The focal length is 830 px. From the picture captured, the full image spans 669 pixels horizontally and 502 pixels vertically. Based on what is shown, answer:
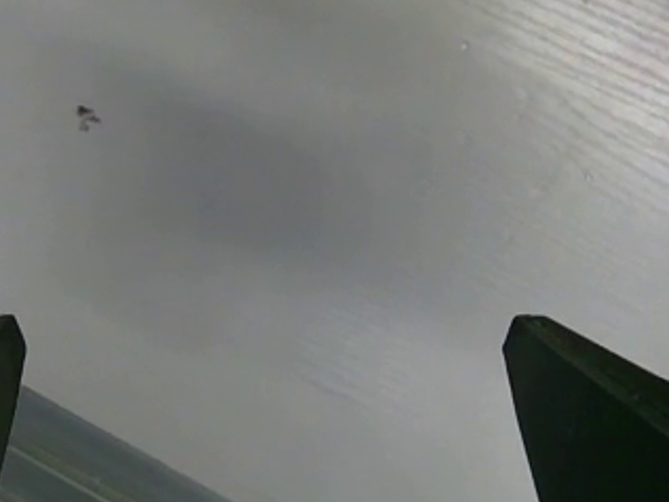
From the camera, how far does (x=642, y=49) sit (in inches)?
10.64

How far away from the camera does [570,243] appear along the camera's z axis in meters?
0.29

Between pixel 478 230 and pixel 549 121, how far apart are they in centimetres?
4.4

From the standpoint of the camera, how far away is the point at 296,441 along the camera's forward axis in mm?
325

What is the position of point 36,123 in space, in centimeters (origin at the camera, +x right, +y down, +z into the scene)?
(-11.3, -4.9, 30.6)

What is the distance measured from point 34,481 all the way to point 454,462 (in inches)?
6.91

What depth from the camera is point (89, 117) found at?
0.30 m

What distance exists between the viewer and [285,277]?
12.11 inches

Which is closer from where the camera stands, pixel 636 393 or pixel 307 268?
pixel 636 393

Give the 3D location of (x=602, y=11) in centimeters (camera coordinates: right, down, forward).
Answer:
(8.6, -7.7, 26.9)

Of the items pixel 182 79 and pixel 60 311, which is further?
pixel 60 311

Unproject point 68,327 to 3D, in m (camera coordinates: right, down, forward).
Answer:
(-0.106, 0.031, 0.327)

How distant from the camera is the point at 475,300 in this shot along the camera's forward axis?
300mm

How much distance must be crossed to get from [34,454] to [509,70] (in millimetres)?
244

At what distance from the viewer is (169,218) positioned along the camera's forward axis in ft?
1.01

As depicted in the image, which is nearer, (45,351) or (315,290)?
(315,290)

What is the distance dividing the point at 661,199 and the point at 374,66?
0.10 metres

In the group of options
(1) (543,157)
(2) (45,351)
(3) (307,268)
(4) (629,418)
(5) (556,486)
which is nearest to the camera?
(4) (629,418)

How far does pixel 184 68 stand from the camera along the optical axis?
0.960 feet

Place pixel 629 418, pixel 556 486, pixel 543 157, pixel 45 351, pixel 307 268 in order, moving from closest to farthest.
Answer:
pixel 629 418 → pixel 556 486 → pixel 543 157 → pixel 307 268 → pixel 45 351

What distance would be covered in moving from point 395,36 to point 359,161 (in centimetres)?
4.4

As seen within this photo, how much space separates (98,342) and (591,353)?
24.1 cm

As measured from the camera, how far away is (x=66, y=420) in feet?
1.11
